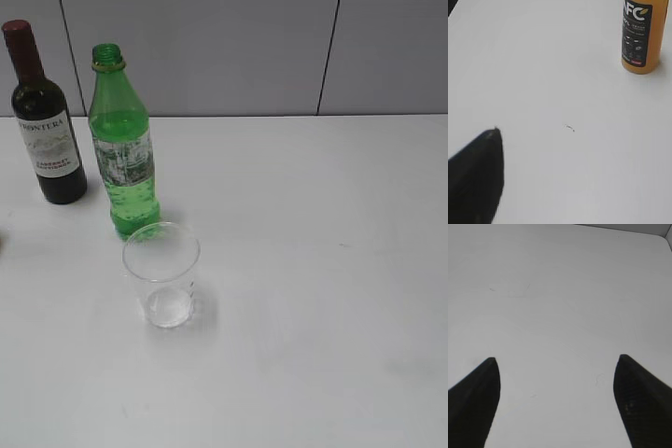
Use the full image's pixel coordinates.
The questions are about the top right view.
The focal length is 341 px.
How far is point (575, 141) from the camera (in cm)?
39.9
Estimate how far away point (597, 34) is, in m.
0.530
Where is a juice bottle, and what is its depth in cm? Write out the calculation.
Location: (645, 4)
Endpoints: (624, 0), (667, 3)
Span in pixels = √((667 − 624)² + (3 − 0)²) = 43 px
Real span ≈ 5.0 cm
Distance from the camera = focal length × real span ÷ span in pixels = 341 × 5.0 ÷ 43 = 39.7 cm
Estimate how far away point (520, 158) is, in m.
0.385
